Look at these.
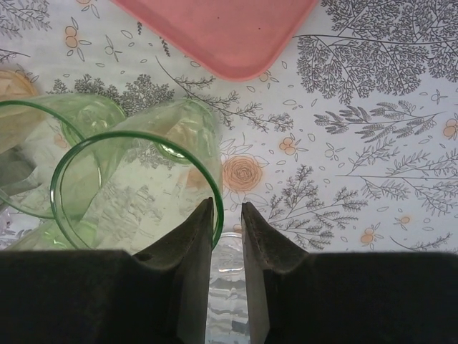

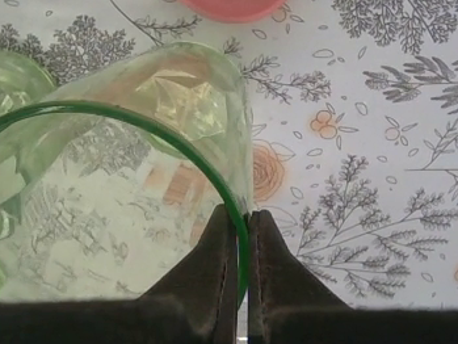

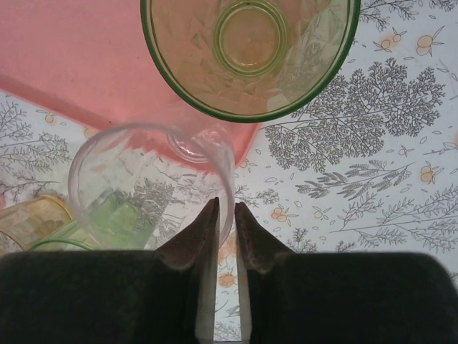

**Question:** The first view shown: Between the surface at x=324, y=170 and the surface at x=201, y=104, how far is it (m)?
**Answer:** Around 0.133 m, point to point.

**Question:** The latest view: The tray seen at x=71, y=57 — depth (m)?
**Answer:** 0.252 m, roughly.

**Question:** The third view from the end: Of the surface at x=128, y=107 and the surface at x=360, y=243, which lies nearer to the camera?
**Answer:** The surface at x=128, y=107, by the look of it.

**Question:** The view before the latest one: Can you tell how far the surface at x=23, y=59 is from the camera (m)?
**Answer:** That's 0.276 m.

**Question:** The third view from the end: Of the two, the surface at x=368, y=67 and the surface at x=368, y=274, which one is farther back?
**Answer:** It would be the surface at x=368, y=67.

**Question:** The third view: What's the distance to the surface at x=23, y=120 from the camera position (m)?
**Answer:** About 0.282 m.

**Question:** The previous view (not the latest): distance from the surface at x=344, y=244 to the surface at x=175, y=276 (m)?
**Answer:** Approximately 0.246 m.

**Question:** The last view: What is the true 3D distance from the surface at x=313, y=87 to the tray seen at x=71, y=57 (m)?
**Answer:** 0.234 m

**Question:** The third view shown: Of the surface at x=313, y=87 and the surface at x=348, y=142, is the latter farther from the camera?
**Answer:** yes

